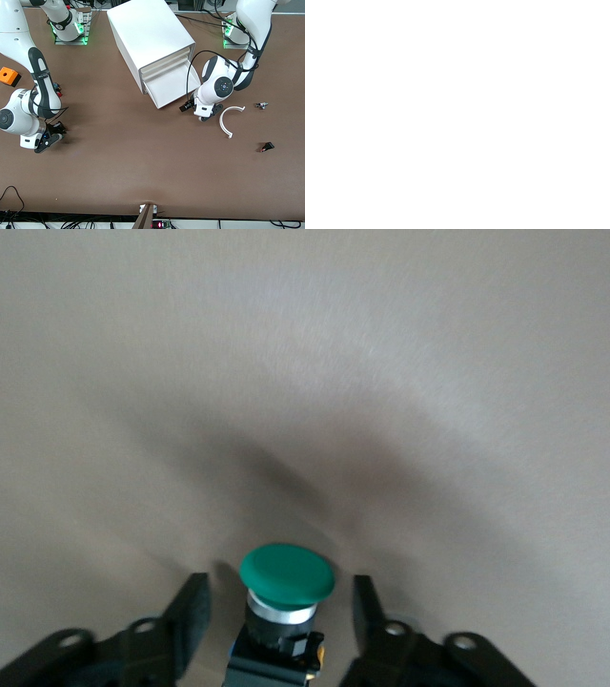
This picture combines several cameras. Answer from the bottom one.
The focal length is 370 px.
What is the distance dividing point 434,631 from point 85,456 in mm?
178

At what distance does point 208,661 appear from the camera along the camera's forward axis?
17.9 centimetres

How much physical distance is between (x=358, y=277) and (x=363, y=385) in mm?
42

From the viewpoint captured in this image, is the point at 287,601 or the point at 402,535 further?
the point at 402,535

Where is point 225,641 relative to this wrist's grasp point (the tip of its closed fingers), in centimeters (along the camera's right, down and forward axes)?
(-2.9, 2.8, 1.3)

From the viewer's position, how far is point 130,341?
0.526 ft

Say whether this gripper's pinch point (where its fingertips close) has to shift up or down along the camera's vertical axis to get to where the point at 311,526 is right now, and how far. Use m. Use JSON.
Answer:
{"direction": "up", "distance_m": 0.030}

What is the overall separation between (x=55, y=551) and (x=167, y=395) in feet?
0.318

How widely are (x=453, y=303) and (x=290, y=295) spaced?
0.065 metres

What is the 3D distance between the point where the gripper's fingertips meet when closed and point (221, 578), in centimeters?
3.1

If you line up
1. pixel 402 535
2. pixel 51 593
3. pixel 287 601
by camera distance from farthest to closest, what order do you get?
pixel 51 593 → pixel 402 535 → pixel 287 601

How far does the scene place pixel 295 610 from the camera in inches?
5.60

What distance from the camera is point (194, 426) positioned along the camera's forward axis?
0.534 ft

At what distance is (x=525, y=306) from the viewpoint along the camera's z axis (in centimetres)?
14.3

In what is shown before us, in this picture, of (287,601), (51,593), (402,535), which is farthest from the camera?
(51,593)

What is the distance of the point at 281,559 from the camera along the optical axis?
157 millimetres

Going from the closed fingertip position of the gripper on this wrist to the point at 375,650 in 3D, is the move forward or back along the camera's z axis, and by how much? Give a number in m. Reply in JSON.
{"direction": "back", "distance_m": 0.062}

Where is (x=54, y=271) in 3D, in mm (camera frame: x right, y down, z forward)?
(-110, -82, 159)

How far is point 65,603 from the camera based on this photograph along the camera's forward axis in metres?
0.182

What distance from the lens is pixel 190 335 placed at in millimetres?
157

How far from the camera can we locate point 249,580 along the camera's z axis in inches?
5.67

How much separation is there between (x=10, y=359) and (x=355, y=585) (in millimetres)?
182

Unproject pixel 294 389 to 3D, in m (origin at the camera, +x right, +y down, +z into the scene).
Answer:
(-0.006, -0.029, 0.156)

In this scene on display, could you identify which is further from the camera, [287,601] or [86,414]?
[86,414]

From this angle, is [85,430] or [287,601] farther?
[85,430]

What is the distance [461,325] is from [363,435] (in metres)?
0.058

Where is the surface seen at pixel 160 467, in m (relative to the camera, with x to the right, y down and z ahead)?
(-0.067, 0.003, 0.167)
